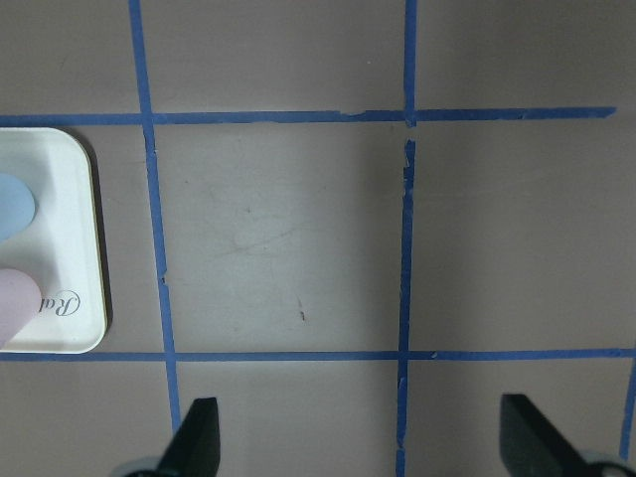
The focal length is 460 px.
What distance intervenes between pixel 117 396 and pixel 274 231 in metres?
0.249

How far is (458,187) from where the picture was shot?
0.432 meters

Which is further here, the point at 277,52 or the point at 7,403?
the point at 7,403

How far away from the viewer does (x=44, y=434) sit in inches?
19.84

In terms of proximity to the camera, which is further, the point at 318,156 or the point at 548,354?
the point at 548,354

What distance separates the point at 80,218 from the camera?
17.42 inches

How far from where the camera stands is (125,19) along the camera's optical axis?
40.1 centimetres

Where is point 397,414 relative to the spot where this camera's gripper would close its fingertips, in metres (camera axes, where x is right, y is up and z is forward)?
(0.069, -0.129, 0.331)

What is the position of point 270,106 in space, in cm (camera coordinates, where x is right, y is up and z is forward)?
(-4.5, 12.1, 41.7)

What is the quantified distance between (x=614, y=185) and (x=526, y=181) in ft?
0.273

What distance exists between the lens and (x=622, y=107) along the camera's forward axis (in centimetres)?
41.3

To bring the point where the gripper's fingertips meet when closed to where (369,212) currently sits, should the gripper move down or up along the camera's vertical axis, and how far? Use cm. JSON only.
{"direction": "up", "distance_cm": 8.4}

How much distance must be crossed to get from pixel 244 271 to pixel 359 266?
11.3 cm

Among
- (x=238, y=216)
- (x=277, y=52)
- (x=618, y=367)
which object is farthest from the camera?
(x=618, y=367)

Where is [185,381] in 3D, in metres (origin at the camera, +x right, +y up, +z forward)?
(-0.142, -0.148, 0.485)

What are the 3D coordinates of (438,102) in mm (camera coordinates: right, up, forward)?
(106, 124, 414)

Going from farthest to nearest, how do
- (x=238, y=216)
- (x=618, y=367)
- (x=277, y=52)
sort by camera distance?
(x=618, y=367), (x=238, y=216), (x=277, y=52)

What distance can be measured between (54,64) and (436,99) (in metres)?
0.344

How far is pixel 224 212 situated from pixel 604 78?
365mm

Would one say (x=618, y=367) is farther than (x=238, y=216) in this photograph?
Yes

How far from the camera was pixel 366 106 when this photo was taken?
0.416 meters

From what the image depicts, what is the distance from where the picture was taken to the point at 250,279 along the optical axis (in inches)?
18.00

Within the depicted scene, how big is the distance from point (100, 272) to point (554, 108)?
452 mm

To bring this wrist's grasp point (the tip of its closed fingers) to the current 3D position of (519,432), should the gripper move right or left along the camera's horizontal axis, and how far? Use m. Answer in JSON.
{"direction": "right", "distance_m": 0.044}

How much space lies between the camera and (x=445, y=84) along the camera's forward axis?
0.411 meters

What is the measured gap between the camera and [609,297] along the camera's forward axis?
0.457 m

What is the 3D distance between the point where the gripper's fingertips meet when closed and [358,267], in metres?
0.295
